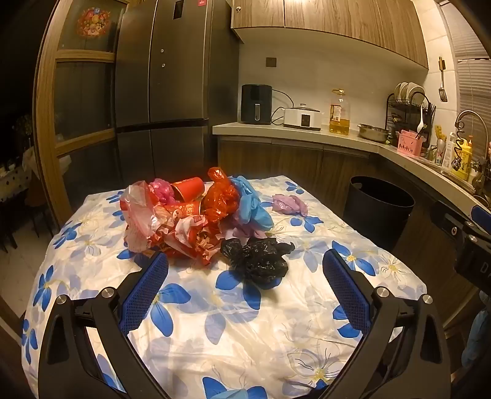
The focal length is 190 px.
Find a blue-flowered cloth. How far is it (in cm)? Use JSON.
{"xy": [215, 322], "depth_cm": 20.2}
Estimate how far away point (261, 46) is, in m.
1.20
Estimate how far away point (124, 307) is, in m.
0.06
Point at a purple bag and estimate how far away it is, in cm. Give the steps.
Pixel: (290, 204)
Edge pixels: (288, 215), (291, 194)
Apparent size = √((291 − 288)² + (215 − 194)²) = 21 px
Physical size ≈ 5.2 cm
Distance from the camera = focal length × physical size ÷ apparent size = 190 × 5.2 ÷ 21 = 47.0 cm
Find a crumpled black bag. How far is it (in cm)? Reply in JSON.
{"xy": [258, 261], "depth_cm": 23.7}
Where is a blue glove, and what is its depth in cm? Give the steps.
Pixel: (252, 199)
Edge pixels: (230, 177), (261, 230)
Apparent size = √((261 − 230)² + (230 − 177)²) = 61 px
Physical size ≈ 12.3 cm
Distance from the camera = focal length × physical size ÷ apparent size = 190 × 12.3 ÷ 61 = 38.3 cm
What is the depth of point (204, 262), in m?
0.27
